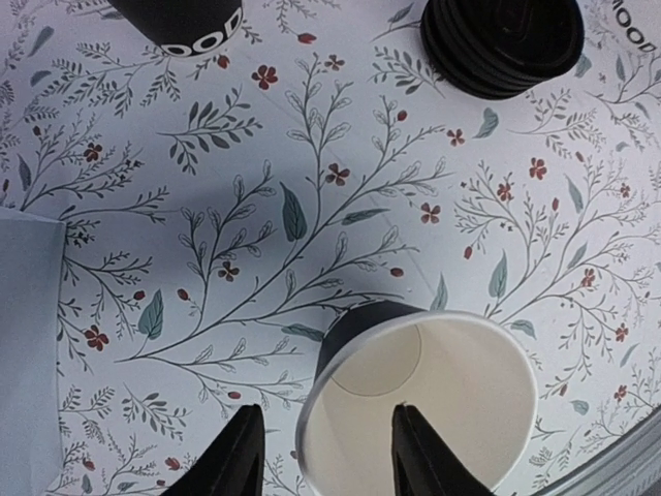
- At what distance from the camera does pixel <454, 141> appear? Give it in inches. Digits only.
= 8.4
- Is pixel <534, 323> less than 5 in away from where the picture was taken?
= no
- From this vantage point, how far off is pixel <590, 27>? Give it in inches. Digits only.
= 8.8
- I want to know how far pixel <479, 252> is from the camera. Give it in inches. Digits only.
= 8.5
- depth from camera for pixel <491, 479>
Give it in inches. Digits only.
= 4.1
